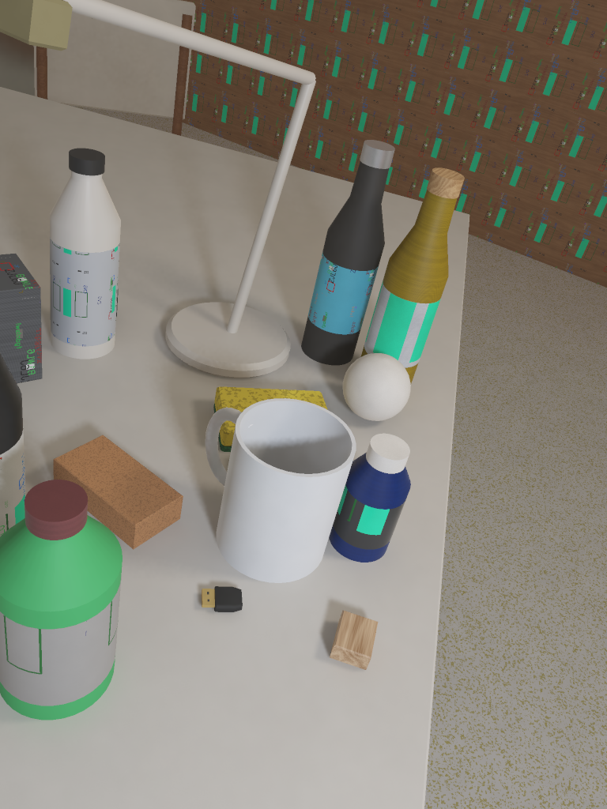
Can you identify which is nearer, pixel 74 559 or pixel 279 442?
pixel 74 559

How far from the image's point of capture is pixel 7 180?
1.01 meters

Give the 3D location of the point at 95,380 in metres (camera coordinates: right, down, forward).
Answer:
(-0.198, -0.023, 0.682)

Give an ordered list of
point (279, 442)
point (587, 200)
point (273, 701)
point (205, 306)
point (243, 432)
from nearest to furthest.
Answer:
point (273, 701)
point (243, 432)
point (279, 442)
point (205, 306)
point (587, 200)

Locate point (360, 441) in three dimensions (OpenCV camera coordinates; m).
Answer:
(0.055, 0.035, 0.687)

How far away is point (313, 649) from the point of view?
19.23 inches

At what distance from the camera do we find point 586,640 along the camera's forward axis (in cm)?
153.7

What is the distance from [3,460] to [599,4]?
3126mm

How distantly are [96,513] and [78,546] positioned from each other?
0.18 metres

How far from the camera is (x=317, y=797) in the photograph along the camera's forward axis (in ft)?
1.34

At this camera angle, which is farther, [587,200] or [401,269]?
[587,200]

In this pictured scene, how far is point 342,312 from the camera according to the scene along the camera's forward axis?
748 millimetres

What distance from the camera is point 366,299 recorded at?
75.2cm

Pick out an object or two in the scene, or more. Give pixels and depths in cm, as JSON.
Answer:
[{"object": "bottle", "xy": [372, 500], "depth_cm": 52.4}, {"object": "plug", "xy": [222, 599], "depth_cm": 49.8}]

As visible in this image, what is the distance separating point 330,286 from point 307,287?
194 mm

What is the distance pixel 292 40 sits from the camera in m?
3.44

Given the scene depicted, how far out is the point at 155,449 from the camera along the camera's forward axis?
61.9cm

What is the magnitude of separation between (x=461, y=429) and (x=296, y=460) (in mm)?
1590
